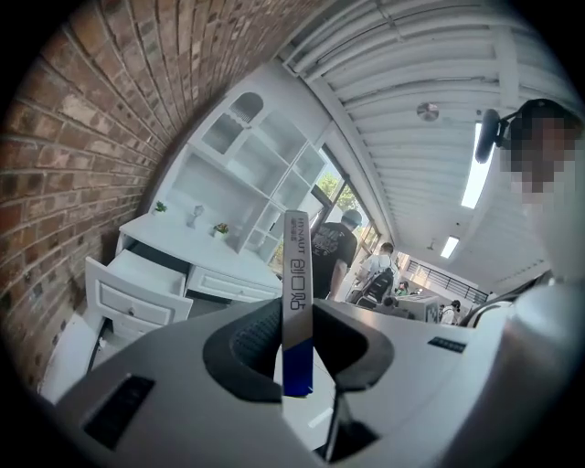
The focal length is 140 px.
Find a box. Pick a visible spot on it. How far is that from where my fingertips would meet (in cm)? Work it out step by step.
Where the fingertips would meet: pixel (303, 296), depth ≈ 11.0 cm
Box: pixel (297, 293), depth ≈ 9.6 cm
Ahead = object depth - fingertip depth = 9.6 - 11.0 = -1.4 cm
Right of the fingertips ≈ -0.6 cm
Down from the fingertips ≈ -0.9 cm
Distance = √(ahead² + right² + down²) = √((-1.4)² + (-0.6)² + (-0.9)²) = 1.8 cm
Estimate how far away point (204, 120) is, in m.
0.635
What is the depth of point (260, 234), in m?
1.372
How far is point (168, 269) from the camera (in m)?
0.543
